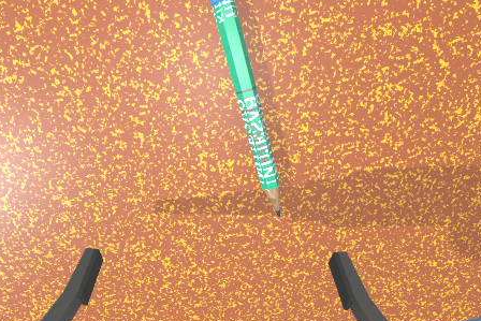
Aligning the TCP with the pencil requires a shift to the right.
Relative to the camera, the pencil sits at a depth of 0.125 m.
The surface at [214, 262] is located 0.040 m from the end effector's fingertips.
